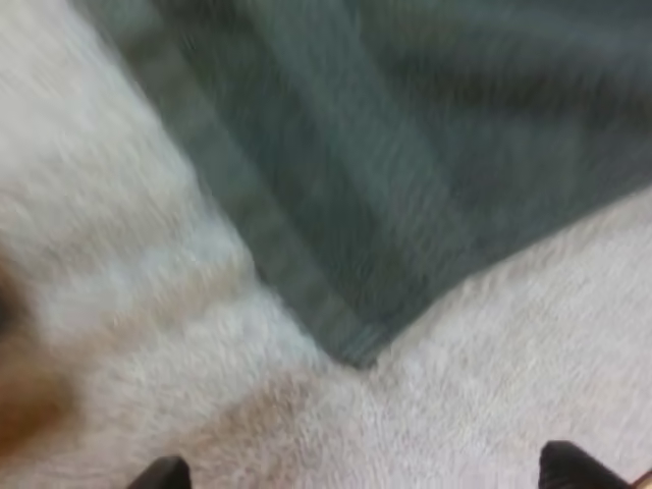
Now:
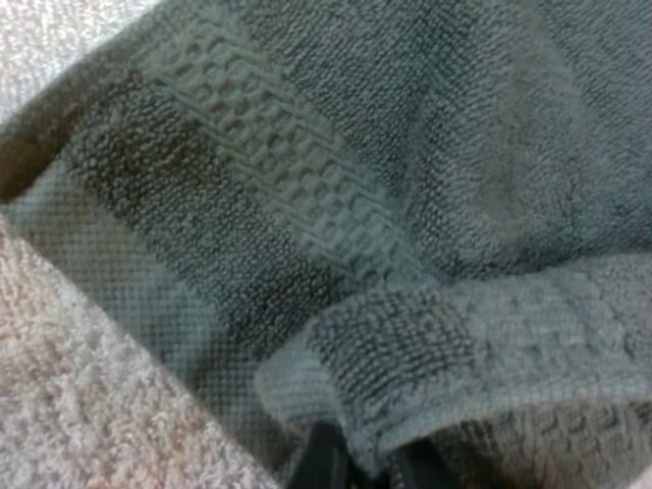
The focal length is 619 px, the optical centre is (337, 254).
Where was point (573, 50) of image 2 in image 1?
out of view
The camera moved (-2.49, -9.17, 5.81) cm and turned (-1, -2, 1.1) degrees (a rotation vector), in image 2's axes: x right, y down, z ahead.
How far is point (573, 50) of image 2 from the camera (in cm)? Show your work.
In image 1: out of view, so can't triangulate
Depth: about 14.5 cm
